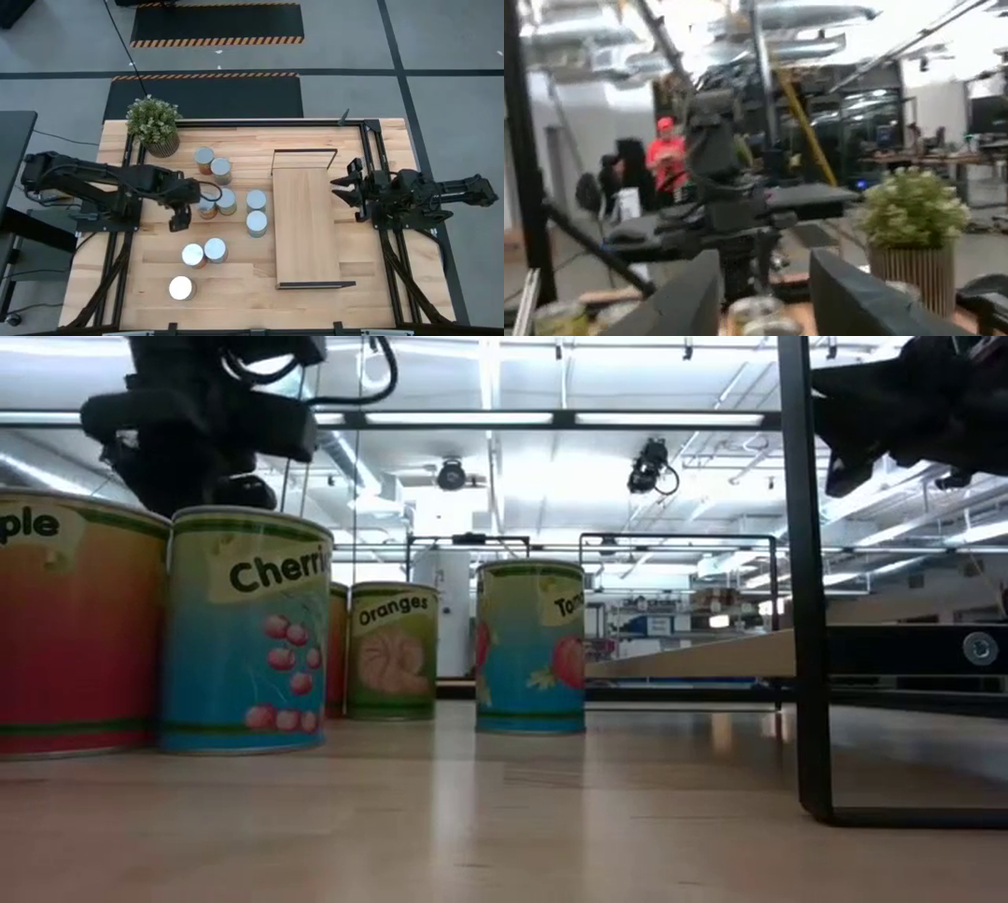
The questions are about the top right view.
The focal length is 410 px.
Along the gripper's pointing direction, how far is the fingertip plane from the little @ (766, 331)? About 10.1 inches.
